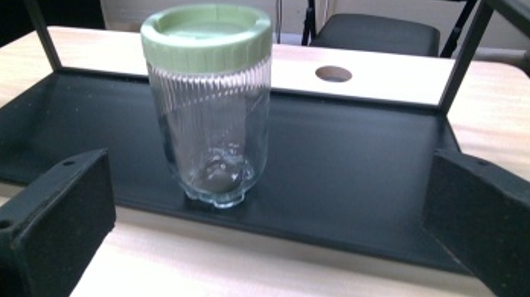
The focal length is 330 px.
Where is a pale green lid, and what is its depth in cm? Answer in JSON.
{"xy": [185, 29], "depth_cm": 21.3}
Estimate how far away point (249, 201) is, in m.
0.27
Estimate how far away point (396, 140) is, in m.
0.32
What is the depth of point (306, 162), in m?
0.30
